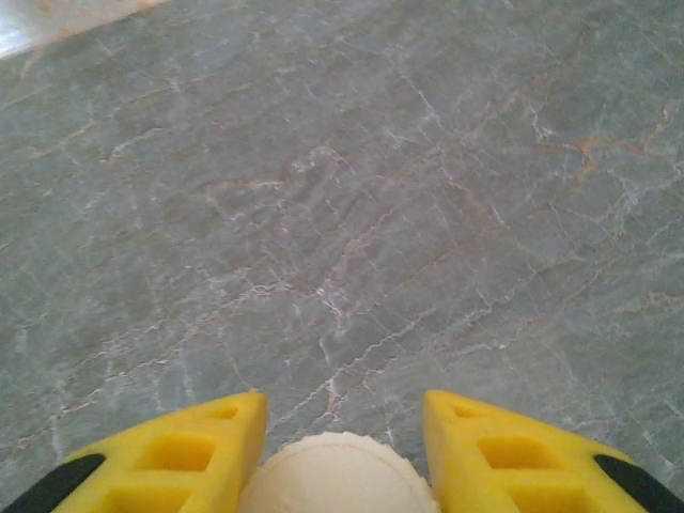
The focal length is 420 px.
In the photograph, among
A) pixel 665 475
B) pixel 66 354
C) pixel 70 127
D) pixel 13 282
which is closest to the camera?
pixel 665 475

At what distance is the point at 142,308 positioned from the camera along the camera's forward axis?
22.1cm

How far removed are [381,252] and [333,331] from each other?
4.5 centimetres

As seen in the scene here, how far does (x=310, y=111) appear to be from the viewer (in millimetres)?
259

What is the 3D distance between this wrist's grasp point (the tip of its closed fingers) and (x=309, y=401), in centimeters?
9.6

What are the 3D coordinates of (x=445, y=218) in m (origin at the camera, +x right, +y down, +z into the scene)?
(0.049, -0.017, 0.209)

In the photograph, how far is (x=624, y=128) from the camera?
211 mm

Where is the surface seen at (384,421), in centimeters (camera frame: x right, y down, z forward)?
(1.6, 7.0, 17.4)

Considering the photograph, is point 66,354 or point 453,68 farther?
point 453,68

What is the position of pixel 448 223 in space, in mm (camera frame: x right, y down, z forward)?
(51, -14, 207)

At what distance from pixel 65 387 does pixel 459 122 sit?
251 millimetres

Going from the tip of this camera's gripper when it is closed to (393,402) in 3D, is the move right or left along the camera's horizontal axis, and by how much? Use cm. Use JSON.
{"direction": "right", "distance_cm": 2.0}

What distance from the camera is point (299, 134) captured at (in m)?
0.253

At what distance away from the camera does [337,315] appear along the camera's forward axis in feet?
0.650

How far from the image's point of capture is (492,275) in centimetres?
19.2

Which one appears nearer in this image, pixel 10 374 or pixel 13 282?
pixel 10 374

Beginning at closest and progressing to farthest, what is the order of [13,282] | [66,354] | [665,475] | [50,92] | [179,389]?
[665,475]
[179,389]
[66,354]
[13,282]
[50,92]

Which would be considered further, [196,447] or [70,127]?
[70,127]

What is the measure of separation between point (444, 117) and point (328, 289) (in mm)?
119

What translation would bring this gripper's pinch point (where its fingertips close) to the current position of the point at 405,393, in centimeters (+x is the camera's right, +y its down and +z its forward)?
(2.5, 2.5, 8.4)

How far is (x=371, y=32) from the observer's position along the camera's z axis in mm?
280

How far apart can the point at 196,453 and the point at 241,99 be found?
0.250 meters

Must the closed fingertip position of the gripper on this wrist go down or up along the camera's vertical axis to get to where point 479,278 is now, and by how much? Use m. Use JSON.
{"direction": "up", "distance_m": 0.023}

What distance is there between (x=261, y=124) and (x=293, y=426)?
17.9 cm

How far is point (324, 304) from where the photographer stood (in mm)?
202

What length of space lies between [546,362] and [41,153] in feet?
1.127

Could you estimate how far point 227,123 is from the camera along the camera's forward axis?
0.883 ft
